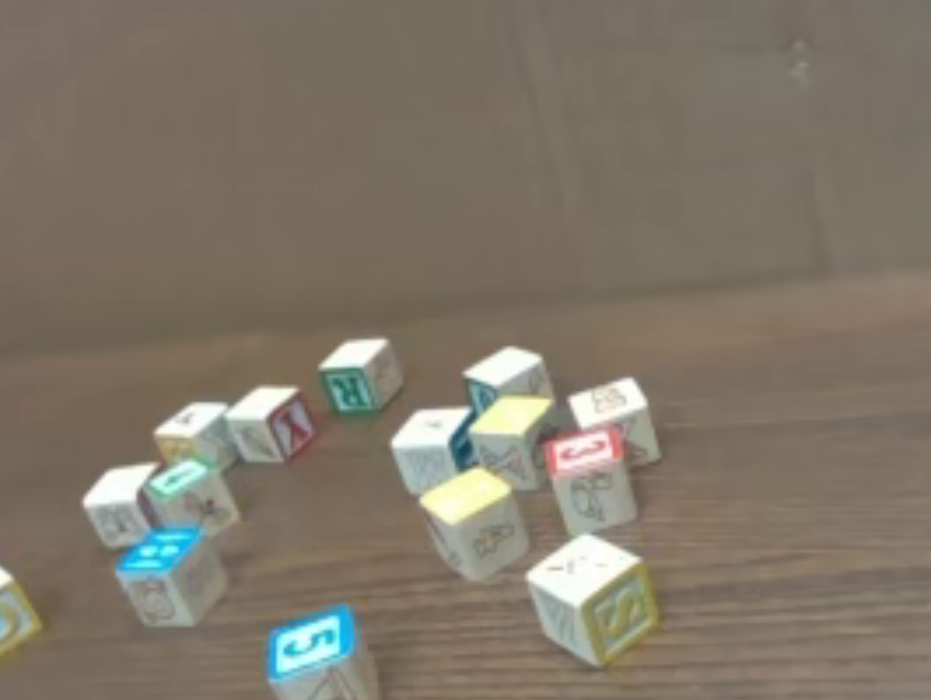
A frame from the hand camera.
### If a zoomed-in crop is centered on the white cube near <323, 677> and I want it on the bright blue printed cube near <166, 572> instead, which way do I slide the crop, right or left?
left

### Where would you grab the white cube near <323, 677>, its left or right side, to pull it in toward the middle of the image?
right

